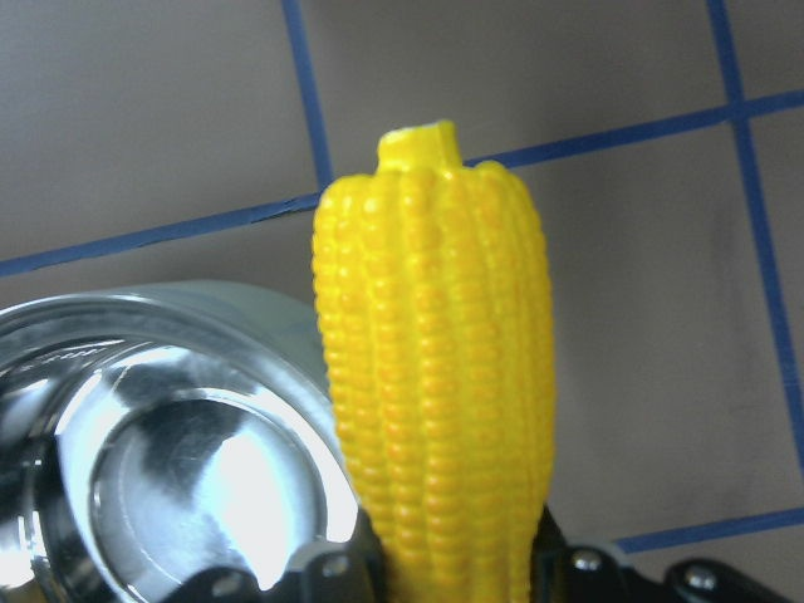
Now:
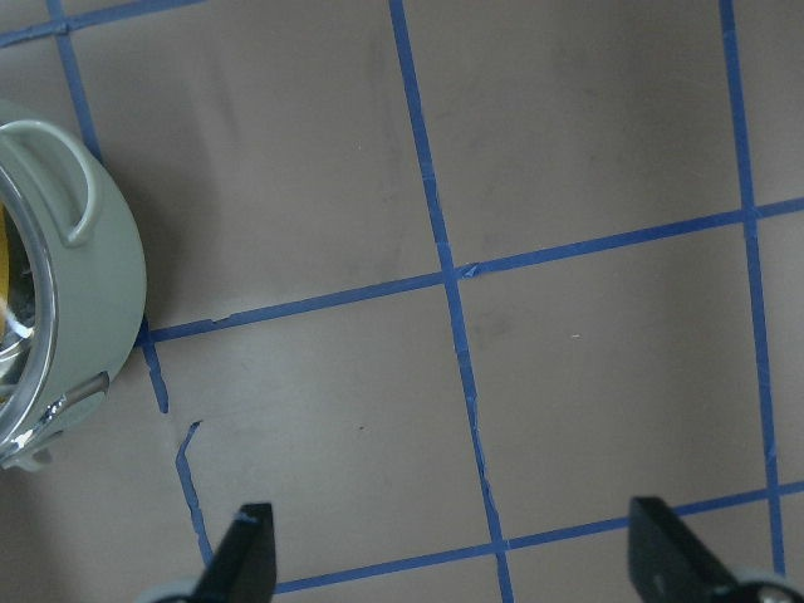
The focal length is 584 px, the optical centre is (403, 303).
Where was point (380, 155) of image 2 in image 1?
[726, 354]
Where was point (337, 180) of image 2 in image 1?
[669, 386]
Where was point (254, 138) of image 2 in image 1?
[562, 335]
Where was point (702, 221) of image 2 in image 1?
out of view
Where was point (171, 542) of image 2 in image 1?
out of view
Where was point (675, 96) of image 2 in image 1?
out of view
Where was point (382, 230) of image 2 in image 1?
[728, 450]
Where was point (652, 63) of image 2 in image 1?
out of view
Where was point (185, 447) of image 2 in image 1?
out of view
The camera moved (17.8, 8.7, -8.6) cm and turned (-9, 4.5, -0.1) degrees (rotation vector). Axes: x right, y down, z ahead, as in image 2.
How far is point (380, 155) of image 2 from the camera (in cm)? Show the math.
Same point in image 1: (726, 354)
Lens distortion: small
With the camera's turn undone = (726, 354) rotated by (9, -4.5, 0.1) degrees = (668, 262)
Shift in x = 668 - 380 = 288 px
Pixels from centre = 668 - 403 = 265 px
Depth = (focal length × move right - pixels from centre × move ahead) / shift = (584 × 17.8 - 265 × (-8.6)) / 288 = (10395.2 - (-2279)) / 288 = 12674.2 / 288 = 44.0 cm
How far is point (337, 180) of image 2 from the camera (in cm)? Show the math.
Same point in image 1: (669, 386)
Lens distortion: small
With the camera's turn undone = (669, 386) rotated by (9, -4.5, 0.1) degrees = (613, 293)
Shift in x = 613 - 337 = 276 px
Pixels from centre = 613 - 403 = 210 px
Depth = (focal length × move right - pixels from centre × move ahead) / shift = (584 × 17.8 - 210 × (-8.6)) / 276 = (10395.2 - (-1806)) / 276 = 12201.2 / 276 = 44.2 cm
